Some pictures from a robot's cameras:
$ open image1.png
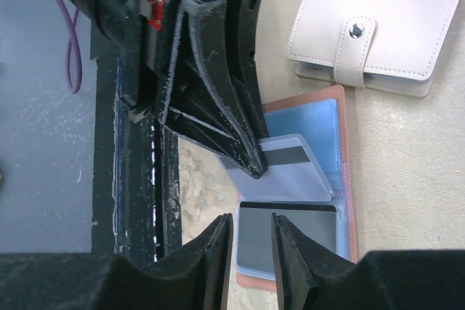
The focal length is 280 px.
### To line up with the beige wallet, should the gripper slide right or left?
right

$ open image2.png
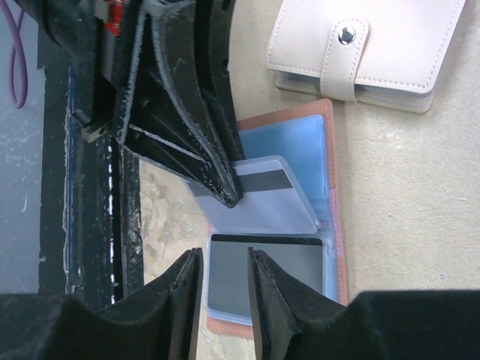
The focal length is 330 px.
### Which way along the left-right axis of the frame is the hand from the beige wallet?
left

